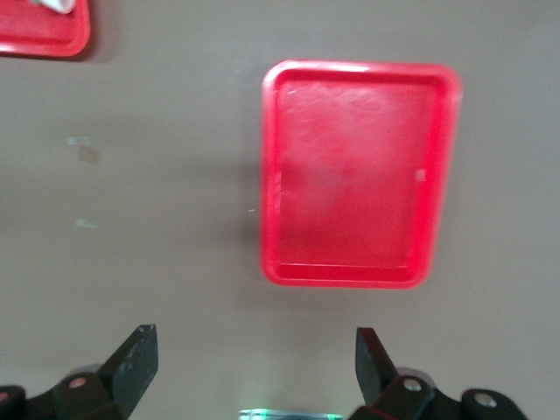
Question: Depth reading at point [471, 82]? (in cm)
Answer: Approximately 47.3 centimeters

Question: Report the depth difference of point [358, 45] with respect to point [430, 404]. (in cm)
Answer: Approximately 36.3 centimeters

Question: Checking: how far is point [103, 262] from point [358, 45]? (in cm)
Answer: Approximately 51.9 centimeters

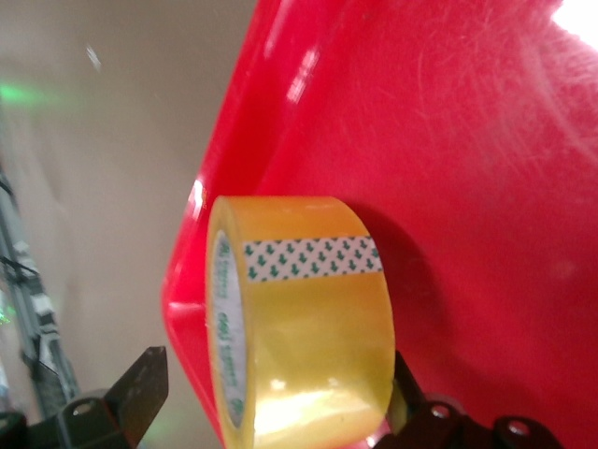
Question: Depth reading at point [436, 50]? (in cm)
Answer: Approximately 14.0 centimeters

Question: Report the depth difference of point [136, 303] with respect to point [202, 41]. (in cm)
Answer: Approximately 16.5 centimeters

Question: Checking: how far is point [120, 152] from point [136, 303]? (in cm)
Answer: Approximately 17.1 centimeters

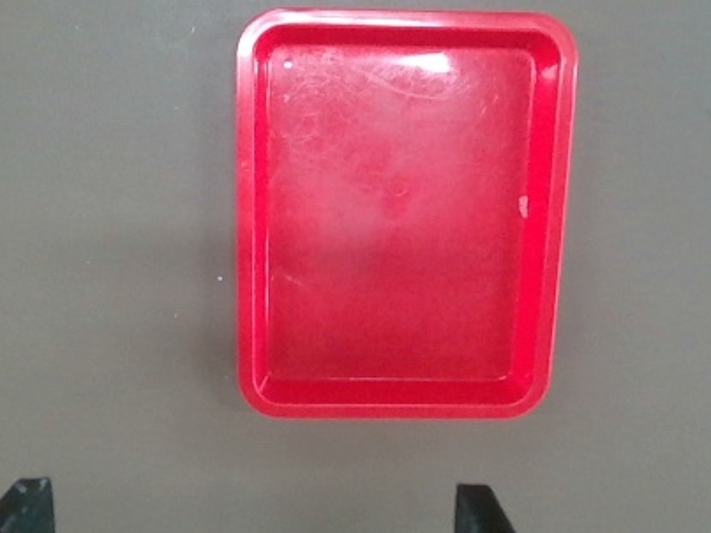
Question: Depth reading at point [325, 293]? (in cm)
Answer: Approximately 58.9 centimeters

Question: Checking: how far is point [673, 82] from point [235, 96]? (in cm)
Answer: Approximately 35.9 centimeters

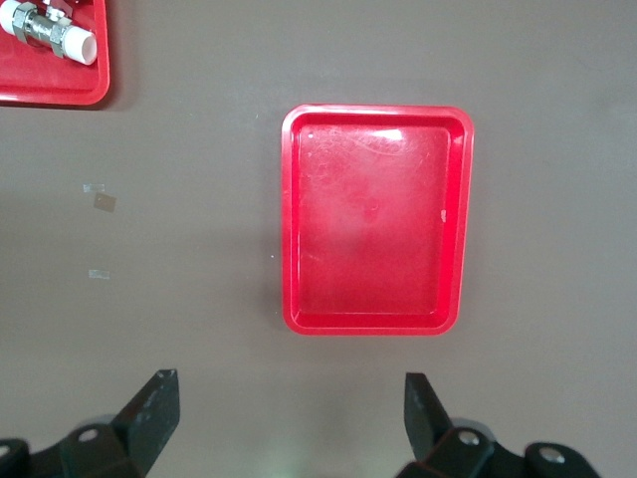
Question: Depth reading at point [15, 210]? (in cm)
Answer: Approximately 56.6 centimeters

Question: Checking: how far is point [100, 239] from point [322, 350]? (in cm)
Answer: Approximately 38.2 centimeters

